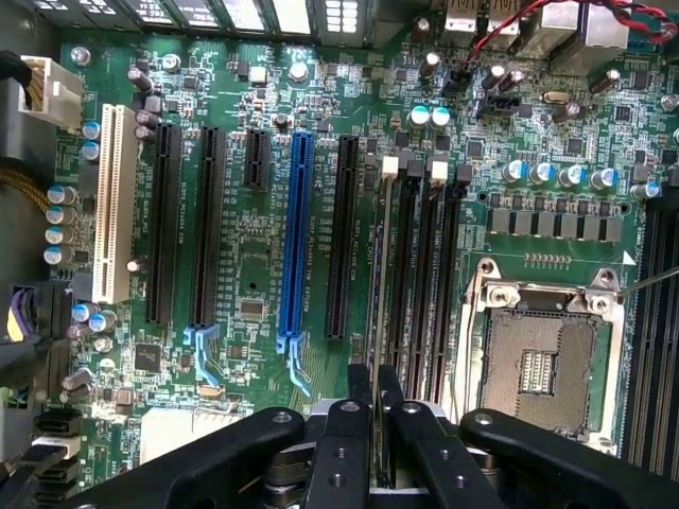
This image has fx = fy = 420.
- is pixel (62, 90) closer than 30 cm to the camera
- Yes.
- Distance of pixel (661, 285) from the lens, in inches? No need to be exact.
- 8 in.
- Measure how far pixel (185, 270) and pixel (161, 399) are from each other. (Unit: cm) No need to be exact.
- 6 cm.
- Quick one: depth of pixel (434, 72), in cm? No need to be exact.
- 19 cm.
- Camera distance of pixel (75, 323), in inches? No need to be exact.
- 8 in.
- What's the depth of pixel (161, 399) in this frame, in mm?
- 197 mm.
